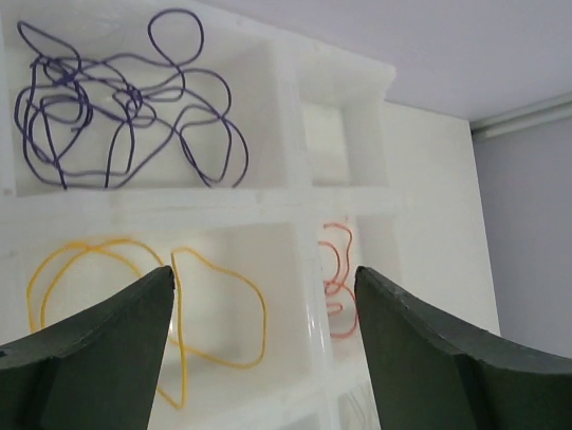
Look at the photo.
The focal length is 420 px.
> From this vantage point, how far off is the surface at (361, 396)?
15.5 in.
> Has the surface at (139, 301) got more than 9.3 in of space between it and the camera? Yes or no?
No.
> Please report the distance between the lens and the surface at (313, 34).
12.5 in.
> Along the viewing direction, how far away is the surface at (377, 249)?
16.6 in.
